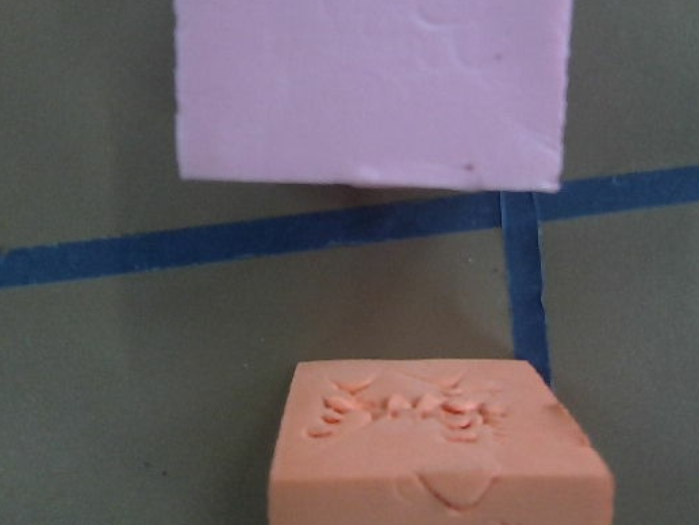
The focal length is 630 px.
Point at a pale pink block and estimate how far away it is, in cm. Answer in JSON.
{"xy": [373, 31], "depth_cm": 9.8}
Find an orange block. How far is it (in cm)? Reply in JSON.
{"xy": [391, 444], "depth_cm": 11.8}
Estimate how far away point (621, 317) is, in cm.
16.9
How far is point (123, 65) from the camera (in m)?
0.152
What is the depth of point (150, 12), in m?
0.151
